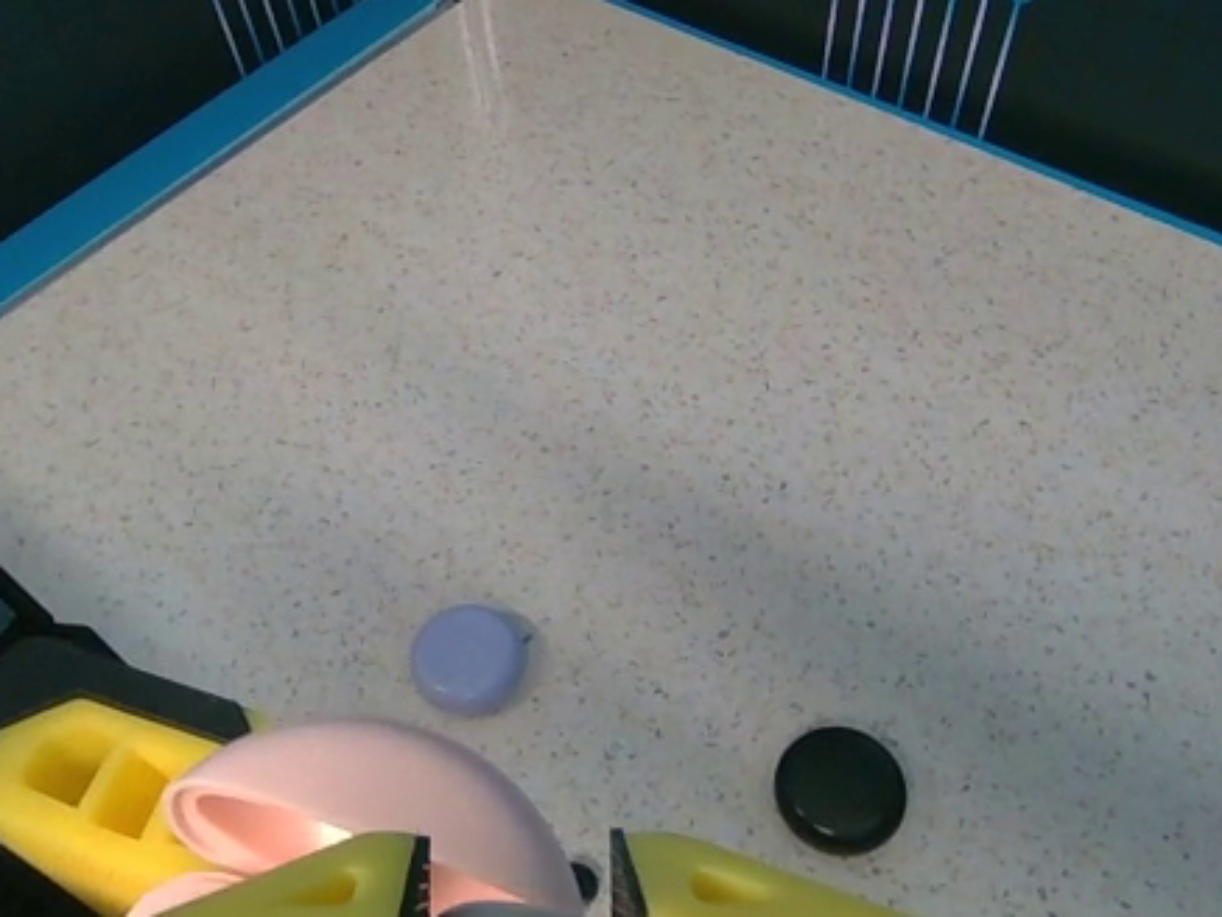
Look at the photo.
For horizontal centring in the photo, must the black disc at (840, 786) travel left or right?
left
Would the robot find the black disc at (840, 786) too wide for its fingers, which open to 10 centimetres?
nope
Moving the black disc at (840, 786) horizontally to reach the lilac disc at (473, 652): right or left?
left
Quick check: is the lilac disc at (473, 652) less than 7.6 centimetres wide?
yep
